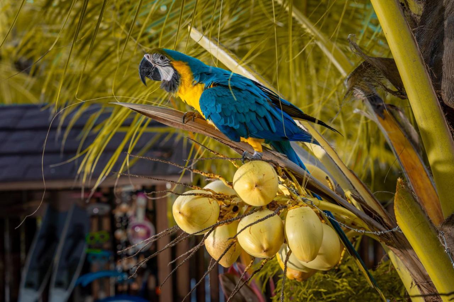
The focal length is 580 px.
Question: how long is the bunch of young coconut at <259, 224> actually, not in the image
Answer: 45 cm.

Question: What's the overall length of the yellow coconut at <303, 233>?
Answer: 14 cm.

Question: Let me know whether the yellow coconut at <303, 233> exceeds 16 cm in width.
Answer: No.

